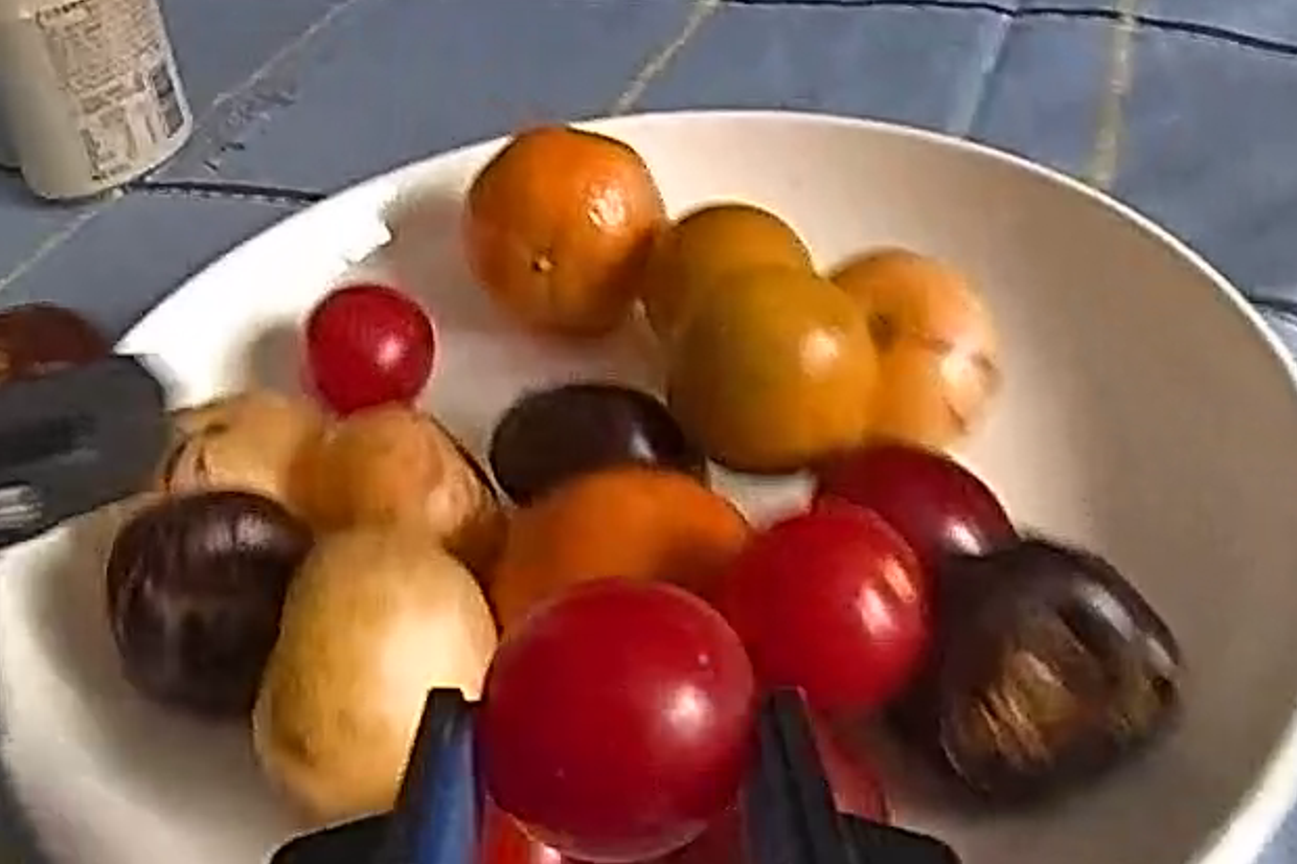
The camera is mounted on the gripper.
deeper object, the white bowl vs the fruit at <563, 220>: the fruit
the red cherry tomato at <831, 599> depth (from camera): 17.6 cm
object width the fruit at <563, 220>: 4.4 cm
